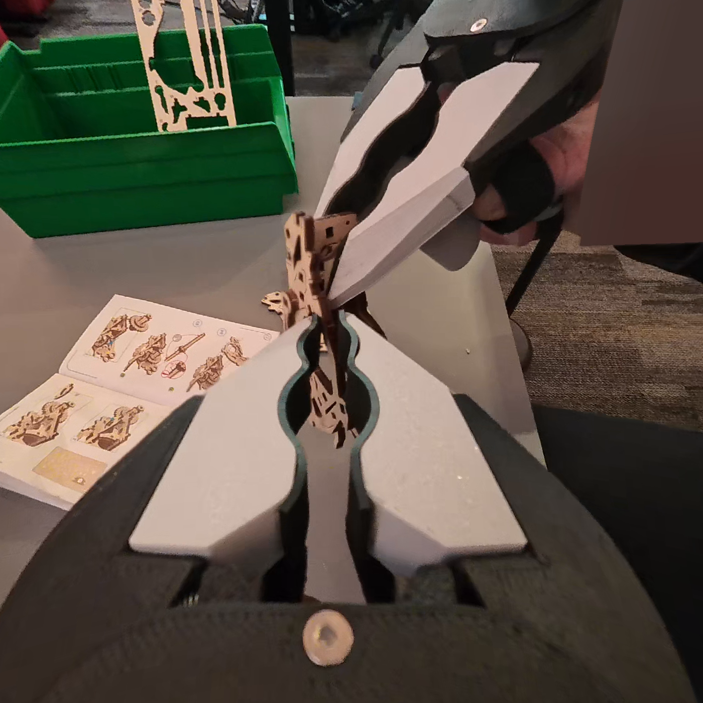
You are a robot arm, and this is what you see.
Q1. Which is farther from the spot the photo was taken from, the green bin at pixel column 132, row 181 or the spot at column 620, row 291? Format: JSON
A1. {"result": "spot at column 620, row 291"}

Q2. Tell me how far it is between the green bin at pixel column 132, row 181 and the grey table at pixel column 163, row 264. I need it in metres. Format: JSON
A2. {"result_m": 0.077}

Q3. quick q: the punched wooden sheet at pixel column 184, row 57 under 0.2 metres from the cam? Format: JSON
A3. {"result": false}

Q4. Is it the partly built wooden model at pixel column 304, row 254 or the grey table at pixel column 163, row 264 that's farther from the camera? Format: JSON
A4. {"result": "grey table"}

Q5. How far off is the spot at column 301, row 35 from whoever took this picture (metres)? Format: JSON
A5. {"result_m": 2.327}

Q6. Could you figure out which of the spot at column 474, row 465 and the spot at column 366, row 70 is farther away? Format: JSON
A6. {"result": "spot at column 366, row 70"}

